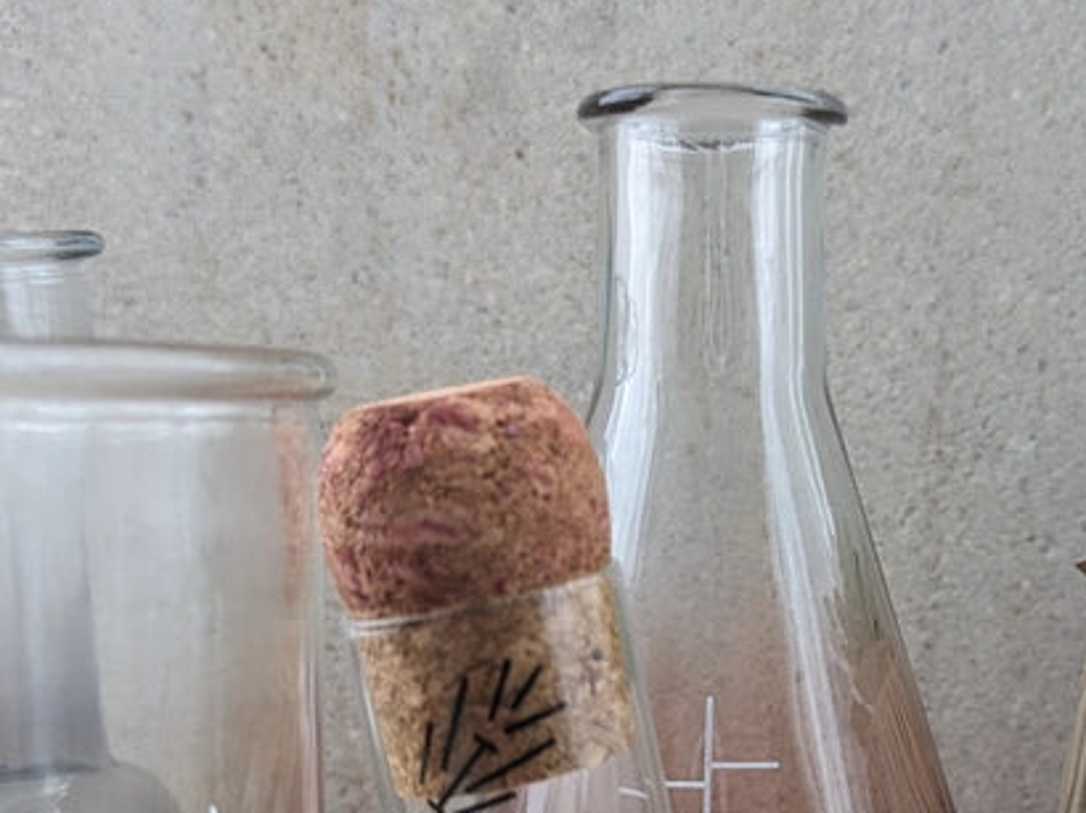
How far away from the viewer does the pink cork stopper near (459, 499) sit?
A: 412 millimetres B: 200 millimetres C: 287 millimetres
C
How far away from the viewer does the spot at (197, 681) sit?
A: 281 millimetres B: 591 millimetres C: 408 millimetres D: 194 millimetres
A
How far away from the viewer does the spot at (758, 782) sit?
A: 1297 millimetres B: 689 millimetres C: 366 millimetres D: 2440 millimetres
C
